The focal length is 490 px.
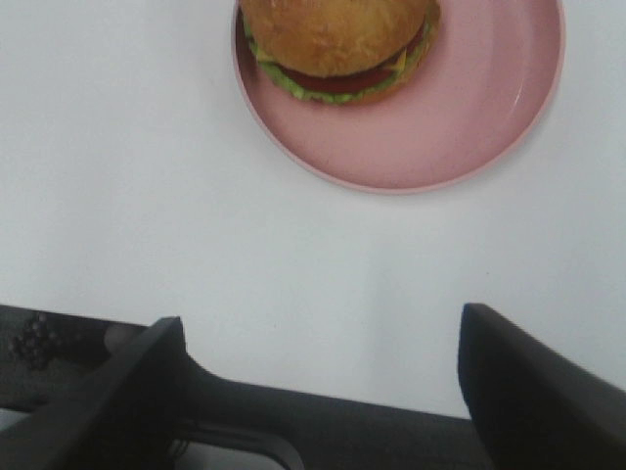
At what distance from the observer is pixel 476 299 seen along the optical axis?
309mm

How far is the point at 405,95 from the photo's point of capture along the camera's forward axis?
333 mm

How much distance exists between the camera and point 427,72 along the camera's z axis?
1.096ft

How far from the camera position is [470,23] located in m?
0.335

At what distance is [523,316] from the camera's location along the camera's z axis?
304 millimetres
